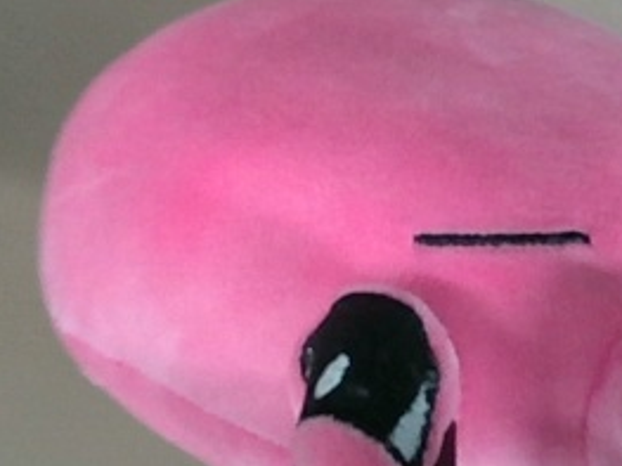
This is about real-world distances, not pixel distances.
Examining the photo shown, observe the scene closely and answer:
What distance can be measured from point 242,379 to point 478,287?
54 millimetres

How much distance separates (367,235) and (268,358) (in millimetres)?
33

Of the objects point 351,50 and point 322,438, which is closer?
point 322,438

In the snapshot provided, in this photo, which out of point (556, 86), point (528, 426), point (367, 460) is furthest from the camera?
point (556, 86)

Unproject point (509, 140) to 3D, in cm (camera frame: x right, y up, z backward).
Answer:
(4.5, 2.1, -20.3)

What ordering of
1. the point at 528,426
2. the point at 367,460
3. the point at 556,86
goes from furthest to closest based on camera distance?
the point at 556,86 > the point at 528,426 > the point at 367,460

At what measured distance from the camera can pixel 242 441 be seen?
20.2 centimetres

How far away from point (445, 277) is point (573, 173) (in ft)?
0.12

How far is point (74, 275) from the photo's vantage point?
8.55 inches

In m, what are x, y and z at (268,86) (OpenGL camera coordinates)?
(-0.009, 0.034, -0.214)

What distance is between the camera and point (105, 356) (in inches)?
8.58

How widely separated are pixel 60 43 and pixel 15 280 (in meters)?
0.14

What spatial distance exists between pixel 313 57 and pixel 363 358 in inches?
3.54

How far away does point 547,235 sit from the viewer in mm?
196

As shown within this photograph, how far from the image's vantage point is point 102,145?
223 millimetres

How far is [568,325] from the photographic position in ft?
0.62

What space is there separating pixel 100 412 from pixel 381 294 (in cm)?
43.0

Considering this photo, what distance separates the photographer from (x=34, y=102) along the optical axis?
494 mm

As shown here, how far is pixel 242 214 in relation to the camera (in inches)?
8.23

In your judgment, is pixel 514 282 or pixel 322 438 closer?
pixel 322 438

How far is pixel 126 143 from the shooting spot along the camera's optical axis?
8.64 inches

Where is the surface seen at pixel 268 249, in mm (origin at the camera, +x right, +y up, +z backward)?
(-9, -3, -205)
